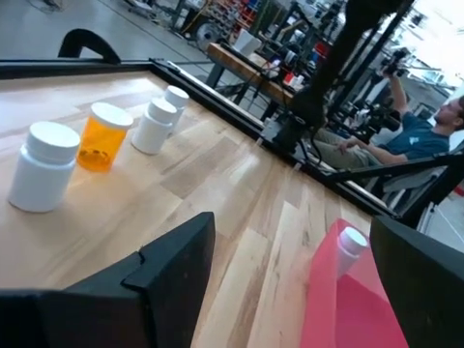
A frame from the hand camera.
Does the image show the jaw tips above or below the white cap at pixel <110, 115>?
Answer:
In the image, the jaw tips are below the white cap at pixel <110, 115>.
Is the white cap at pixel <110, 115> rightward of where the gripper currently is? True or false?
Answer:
false
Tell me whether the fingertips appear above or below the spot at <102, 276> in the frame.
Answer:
The fingertips appear above the spot at <102, 276> in the frame.
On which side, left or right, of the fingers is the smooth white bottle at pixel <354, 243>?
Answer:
My answer: right.
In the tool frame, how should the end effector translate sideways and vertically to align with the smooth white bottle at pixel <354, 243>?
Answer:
Move 10.1 centimetres right and 16.7 centimetres down.
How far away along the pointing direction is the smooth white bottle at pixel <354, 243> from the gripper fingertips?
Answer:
Around 25.9 centimetres to go.
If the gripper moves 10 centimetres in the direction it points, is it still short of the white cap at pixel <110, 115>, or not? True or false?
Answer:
true
